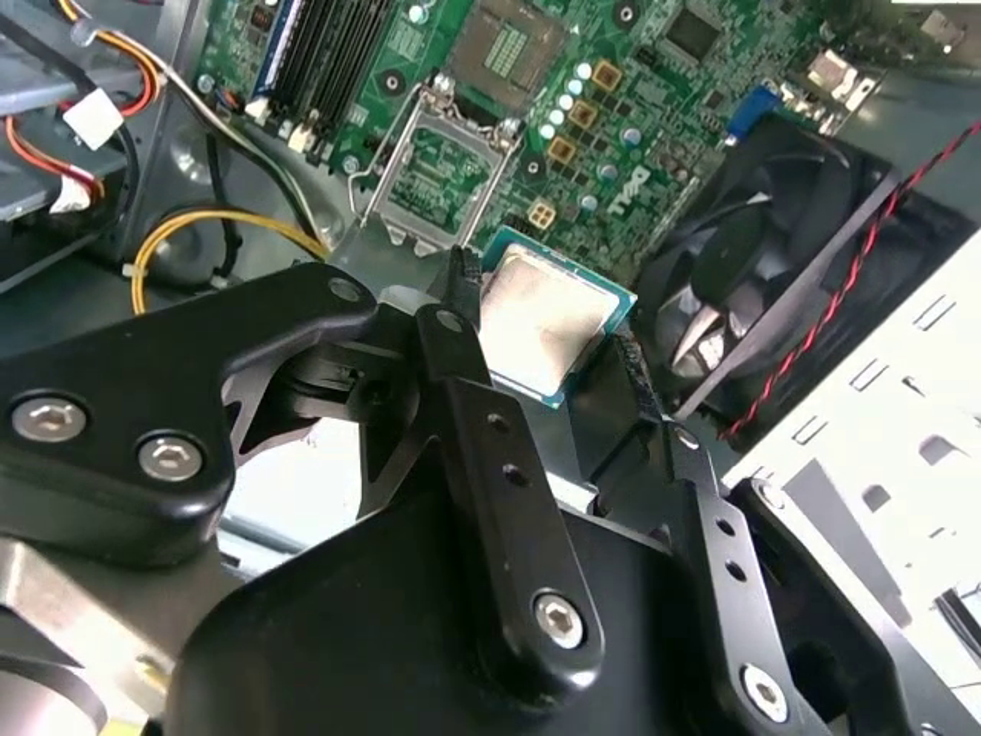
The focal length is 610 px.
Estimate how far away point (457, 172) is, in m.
0.29
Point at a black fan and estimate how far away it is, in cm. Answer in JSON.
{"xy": [782, 230], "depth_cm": 19.5}
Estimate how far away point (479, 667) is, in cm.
6.0
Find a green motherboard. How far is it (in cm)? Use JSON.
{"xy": [675, 92], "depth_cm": 27.4}
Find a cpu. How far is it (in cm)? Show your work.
Pixel: (554, 315)
Opposite edges: (505, 379), (568, 260)
Size in pixels = √((568 - 505)² + (379 - 260)²) = 135 px
Physical size ≈ 3.4 cm
Distance = focal length × physical size / size in pixels = 610 × 3.4 / 135 = 15.4 cm
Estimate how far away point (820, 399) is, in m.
0.17
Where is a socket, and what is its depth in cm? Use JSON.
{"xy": [443, 164], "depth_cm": 29.3}
